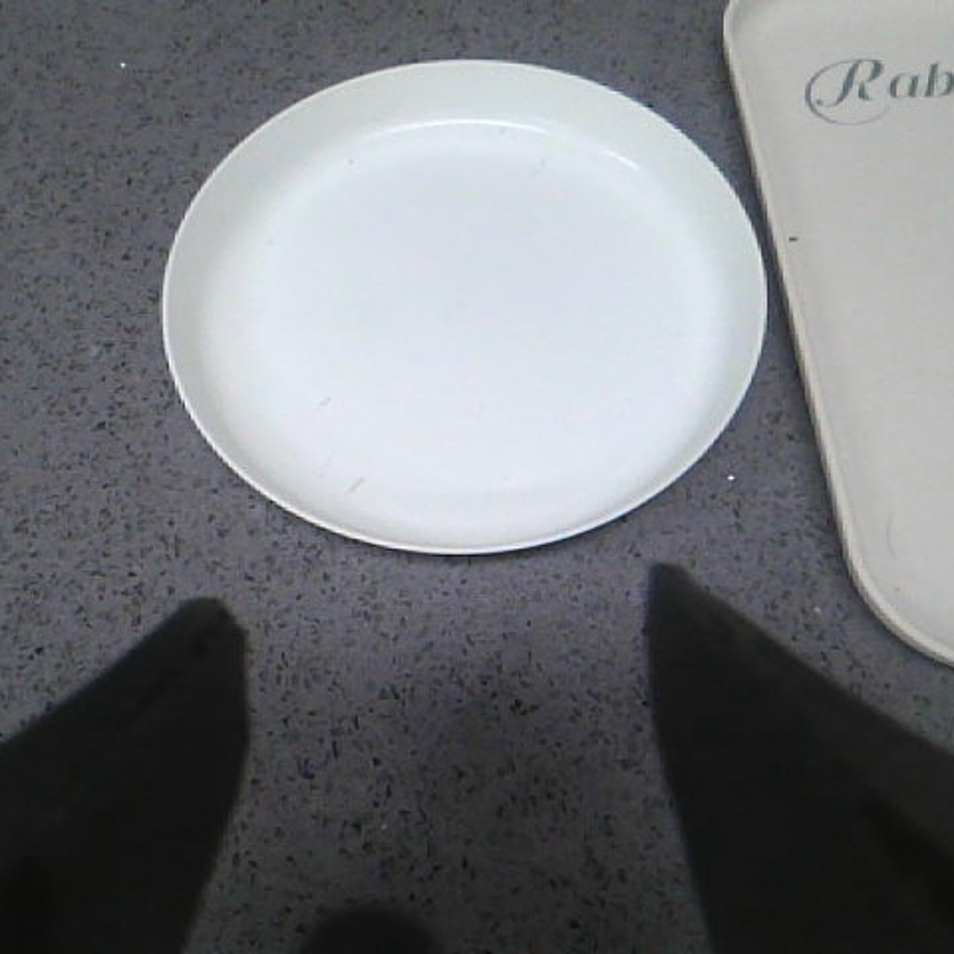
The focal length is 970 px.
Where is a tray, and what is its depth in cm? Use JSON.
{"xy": [909, 124], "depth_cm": 34.4}
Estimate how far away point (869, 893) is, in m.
0.074
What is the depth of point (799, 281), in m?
0.316
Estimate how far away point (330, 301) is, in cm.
32.2
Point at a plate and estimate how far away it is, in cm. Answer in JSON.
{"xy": [464, 303], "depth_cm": 31.8}
